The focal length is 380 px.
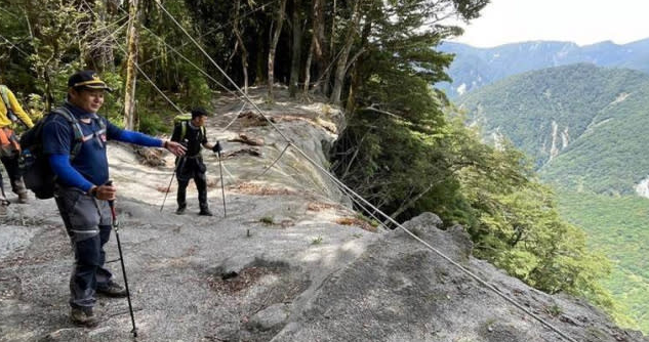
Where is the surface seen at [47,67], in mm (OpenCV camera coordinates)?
(-6867, -2573, 9863)

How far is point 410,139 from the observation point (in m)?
23.7

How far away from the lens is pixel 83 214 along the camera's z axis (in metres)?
3.56

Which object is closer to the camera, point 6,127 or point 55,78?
point 6,127

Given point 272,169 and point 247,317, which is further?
point 272,169

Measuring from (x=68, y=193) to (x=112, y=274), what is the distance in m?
1.55

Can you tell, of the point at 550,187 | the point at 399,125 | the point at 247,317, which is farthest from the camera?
the point at 550,187

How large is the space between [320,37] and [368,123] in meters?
5.78

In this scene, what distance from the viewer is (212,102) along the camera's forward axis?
22.1 meters

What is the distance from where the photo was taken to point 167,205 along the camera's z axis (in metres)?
8.97

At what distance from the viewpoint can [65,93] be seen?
10419 millimetres

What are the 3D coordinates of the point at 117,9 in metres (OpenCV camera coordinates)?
(-7.20, -5.62, 13.85)

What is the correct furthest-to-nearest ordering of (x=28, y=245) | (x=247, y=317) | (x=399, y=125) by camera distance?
(x=399, y=125) → (x=28, y=245) → (x=247, y=317)

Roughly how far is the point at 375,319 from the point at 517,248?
1214 inches

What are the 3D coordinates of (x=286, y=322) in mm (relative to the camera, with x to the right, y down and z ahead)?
(-375, 1526, 3818)

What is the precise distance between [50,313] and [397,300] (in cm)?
363

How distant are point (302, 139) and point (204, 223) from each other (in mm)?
8212

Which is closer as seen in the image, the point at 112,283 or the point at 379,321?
the point at 379,321

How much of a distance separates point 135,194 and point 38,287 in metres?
5.11

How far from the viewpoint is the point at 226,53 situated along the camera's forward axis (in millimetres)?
29485

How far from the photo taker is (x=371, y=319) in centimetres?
374

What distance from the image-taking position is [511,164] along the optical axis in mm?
26362

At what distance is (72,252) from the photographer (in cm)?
544
